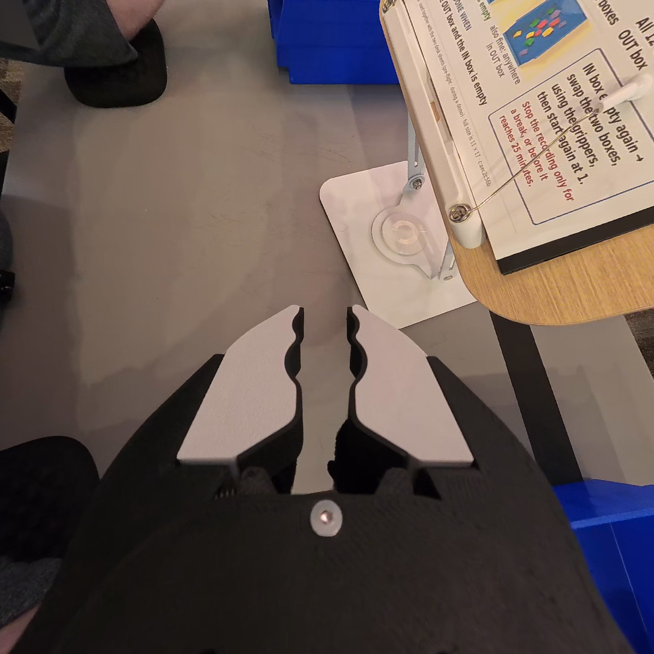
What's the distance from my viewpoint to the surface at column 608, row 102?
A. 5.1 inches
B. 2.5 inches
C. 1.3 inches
A.
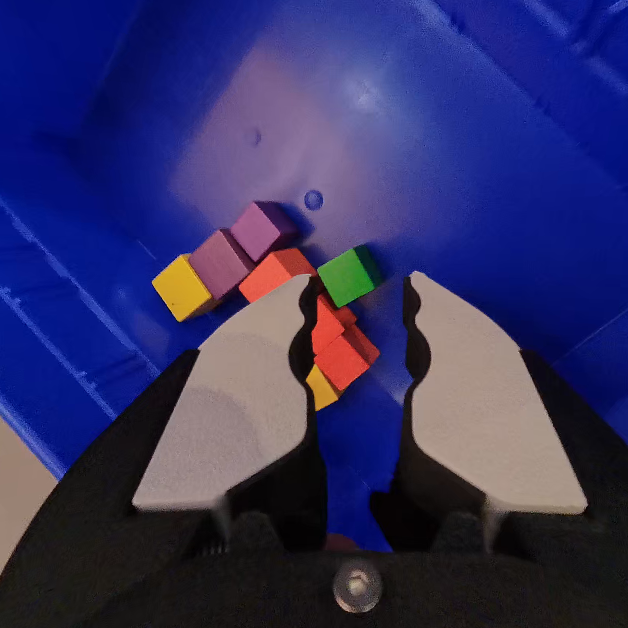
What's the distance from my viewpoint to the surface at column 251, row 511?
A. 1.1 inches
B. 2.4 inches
B.
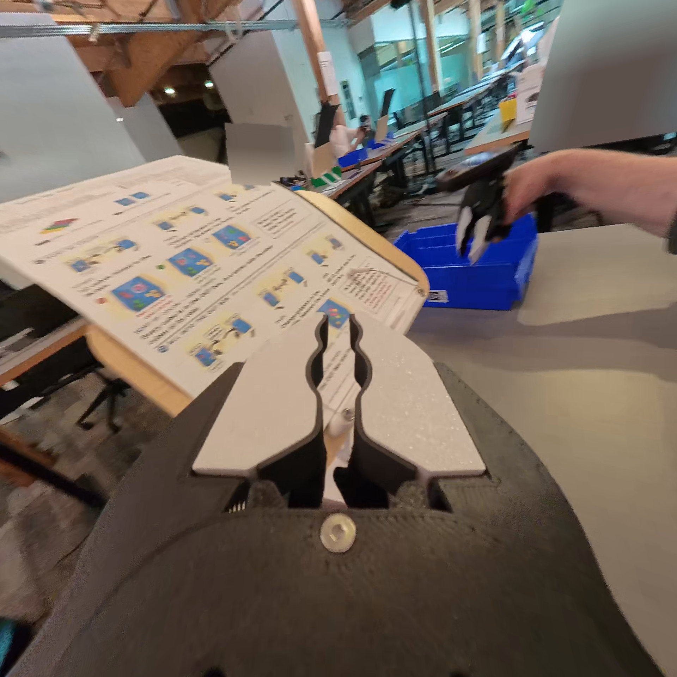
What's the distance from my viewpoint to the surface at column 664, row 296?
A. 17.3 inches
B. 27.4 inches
A.
